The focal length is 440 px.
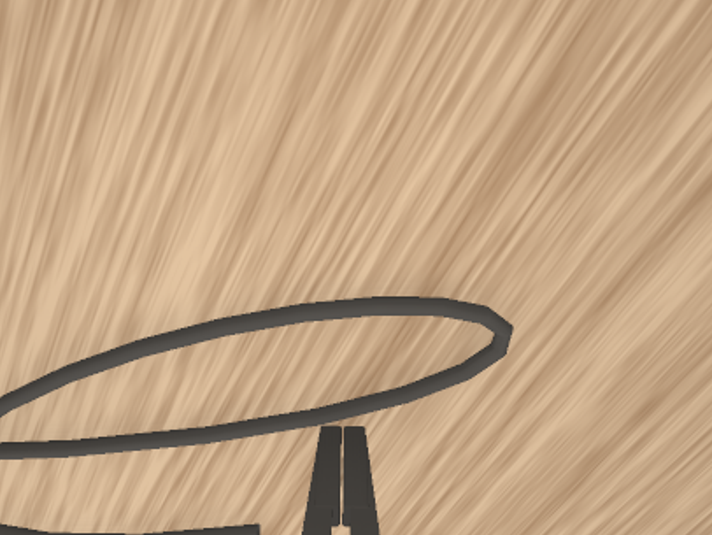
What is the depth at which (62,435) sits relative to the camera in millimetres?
170

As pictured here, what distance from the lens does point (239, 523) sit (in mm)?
190

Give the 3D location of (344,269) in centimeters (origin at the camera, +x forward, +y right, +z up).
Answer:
(14.6, -0.4, 0.0)

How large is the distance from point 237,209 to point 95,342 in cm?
7.3

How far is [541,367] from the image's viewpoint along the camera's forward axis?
16.2cm

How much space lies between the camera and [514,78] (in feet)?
0.410

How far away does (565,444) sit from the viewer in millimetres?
176

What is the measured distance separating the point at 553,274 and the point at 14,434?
210 mm

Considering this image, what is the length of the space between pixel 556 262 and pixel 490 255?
22 millimetres

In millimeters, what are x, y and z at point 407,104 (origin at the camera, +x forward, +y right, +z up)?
(127, 15, 47)

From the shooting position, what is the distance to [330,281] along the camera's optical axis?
147mm

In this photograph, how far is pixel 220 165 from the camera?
132mm

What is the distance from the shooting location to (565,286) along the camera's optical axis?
0.150m

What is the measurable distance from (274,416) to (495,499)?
0.101 metres

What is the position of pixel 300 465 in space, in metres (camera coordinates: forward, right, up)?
(0.178, -0.022, -0.080)

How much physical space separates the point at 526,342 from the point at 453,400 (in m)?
0.035

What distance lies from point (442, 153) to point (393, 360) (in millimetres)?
74

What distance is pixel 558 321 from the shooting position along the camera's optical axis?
155mm
